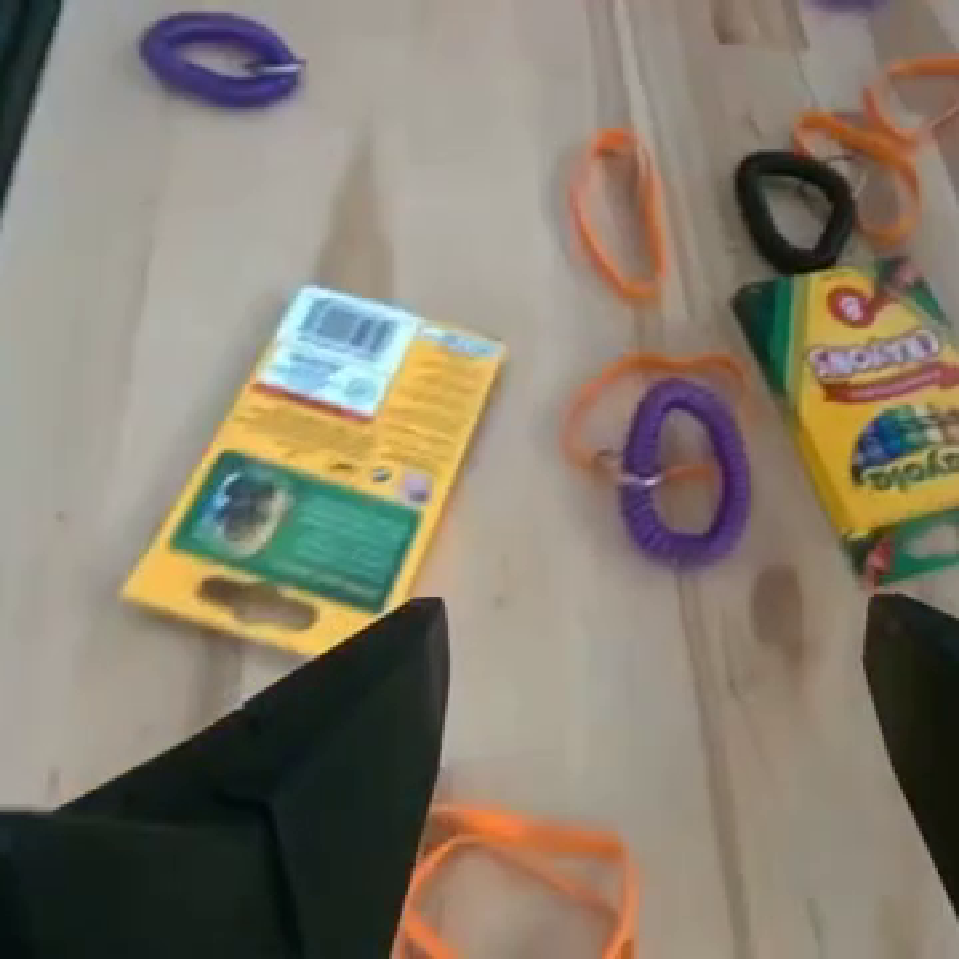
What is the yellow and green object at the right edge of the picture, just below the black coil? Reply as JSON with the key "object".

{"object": "box of crayons"}

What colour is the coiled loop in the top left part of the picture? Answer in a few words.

Purple

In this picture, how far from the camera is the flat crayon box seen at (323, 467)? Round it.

10 inches

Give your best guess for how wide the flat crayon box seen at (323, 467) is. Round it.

3 inches

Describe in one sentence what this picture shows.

Two yellow and green crayon boxes lie on a pale wooden surface among orange bands and purple and black coiled loops, with black gripper fingers in the foreground.

